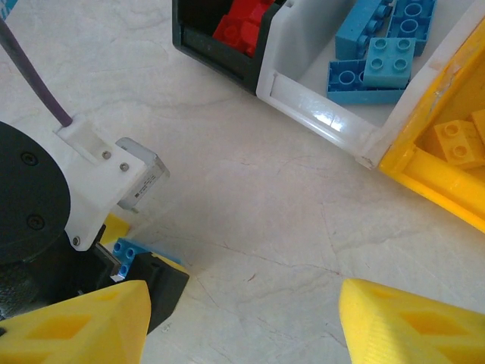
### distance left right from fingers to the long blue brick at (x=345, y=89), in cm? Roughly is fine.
9 cm to the right, more or less.

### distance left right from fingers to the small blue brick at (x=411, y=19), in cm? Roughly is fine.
14 cm to the right, more or less.

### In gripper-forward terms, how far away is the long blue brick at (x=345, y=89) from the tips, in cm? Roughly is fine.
About 19 cm along the axis.

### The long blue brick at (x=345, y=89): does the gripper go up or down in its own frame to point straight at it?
Move up.

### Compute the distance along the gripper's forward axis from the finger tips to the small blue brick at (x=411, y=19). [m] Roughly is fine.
Roughly 0.21 m ahead of the tips.

